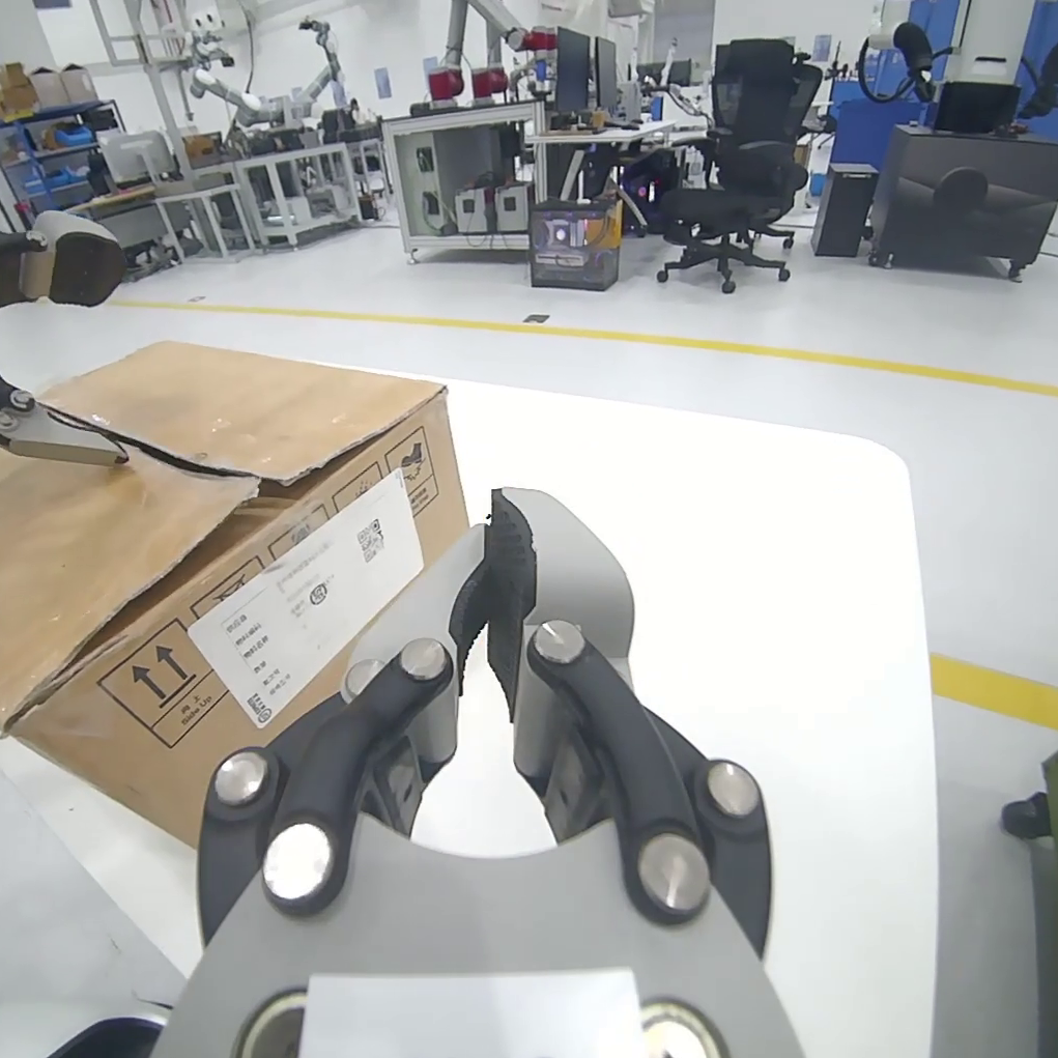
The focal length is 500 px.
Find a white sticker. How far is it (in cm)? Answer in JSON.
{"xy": [288, 621], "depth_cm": 24.4}
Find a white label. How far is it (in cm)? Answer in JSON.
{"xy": [537, 1031], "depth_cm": 4.9}
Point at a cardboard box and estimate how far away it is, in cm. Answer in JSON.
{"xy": [62, 587], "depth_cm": 19.7}
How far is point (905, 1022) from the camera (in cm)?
18.3
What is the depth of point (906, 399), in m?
1.678
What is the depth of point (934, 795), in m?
0.248
